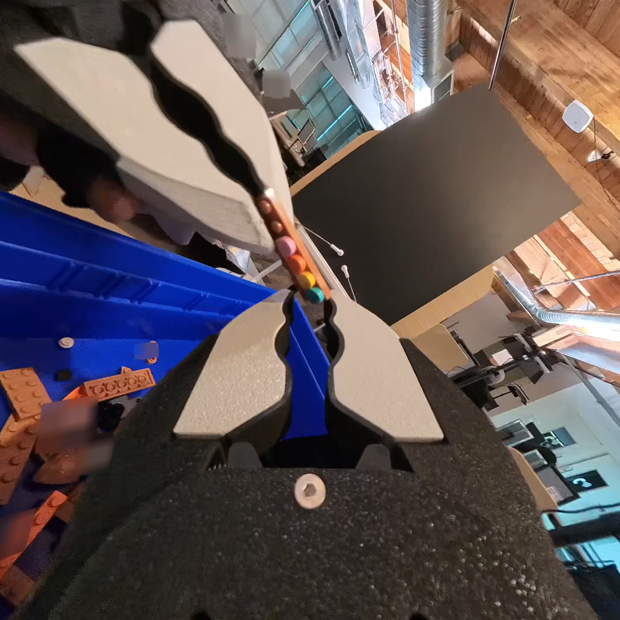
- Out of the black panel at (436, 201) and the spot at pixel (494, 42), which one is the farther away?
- The spot at pixel (494, 42) lies farther out.
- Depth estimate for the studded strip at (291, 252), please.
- That's 99 millimeters.
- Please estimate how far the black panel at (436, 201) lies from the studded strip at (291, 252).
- The distance is about 430 millimeters.
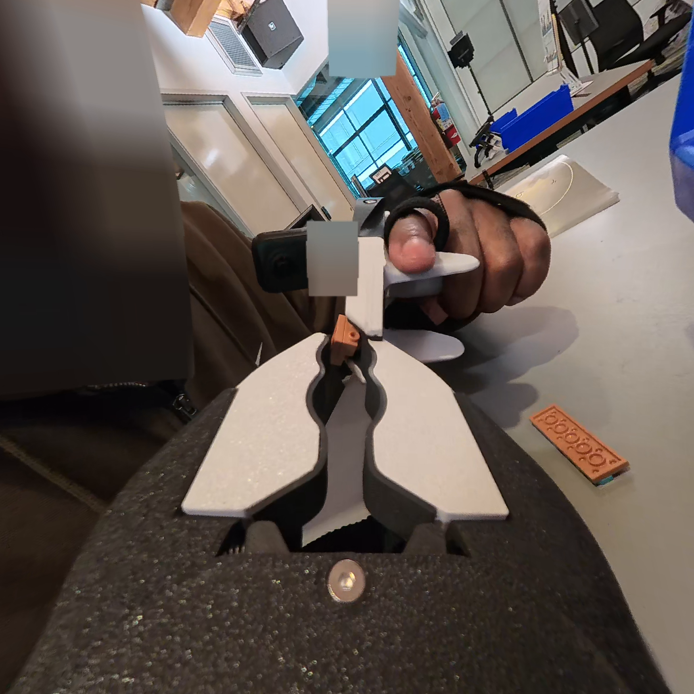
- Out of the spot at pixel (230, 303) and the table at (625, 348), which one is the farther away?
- The spot at pixel (230, 303) lies farther out.
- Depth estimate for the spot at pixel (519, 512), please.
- That's 63 millimeters.
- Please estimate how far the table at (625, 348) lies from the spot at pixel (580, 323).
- The distance is about 43 millimeters.
